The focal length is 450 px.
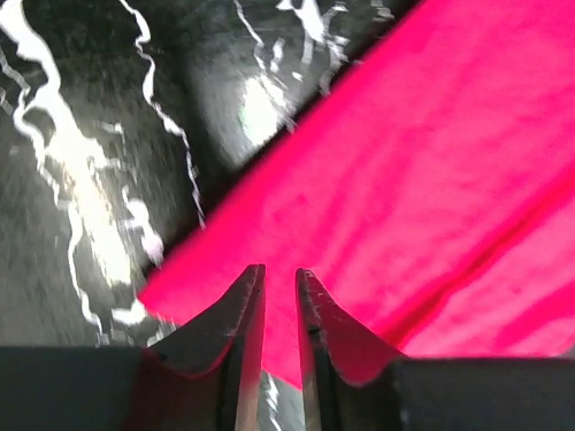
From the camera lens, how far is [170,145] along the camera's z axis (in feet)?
0.584

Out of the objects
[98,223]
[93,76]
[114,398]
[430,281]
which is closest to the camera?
[114,398]

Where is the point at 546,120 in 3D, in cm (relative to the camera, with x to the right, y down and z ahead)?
(12.1, -4.5, 20.8)

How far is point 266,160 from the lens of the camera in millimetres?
189

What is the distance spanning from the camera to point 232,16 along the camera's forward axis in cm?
16.6

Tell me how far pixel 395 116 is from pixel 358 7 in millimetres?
46

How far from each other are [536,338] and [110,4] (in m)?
0.276

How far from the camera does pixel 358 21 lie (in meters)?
0.177

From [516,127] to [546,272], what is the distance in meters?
0.091

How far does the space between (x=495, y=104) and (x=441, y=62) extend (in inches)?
1.36

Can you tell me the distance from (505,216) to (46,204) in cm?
20.9

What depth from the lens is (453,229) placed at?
0.218 meters

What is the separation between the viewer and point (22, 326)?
19.1 centimetres

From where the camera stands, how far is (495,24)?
0.185 m

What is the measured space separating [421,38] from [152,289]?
15.2 centimetres

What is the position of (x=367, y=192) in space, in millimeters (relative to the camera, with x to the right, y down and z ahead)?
(36, -10, 201)

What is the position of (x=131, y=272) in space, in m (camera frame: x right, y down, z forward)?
(-0.068, 0.025, 0.194)

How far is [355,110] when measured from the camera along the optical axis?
184mm

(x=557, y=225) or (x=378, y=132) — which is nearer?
(x=378, y=132)

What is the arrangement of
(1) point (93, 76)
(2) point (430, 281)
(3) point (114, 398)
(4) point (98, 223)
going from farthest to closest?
(2) point (430, 281)
(4) point (98, 223)
(1) point (93, 76)
(3) point (114, 398)

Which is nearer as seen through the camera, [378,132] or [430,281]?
[378,132]

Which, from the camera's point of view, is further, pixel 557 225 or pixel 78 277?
pixel 557 225

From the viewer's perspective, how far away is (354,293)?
0.721 ft
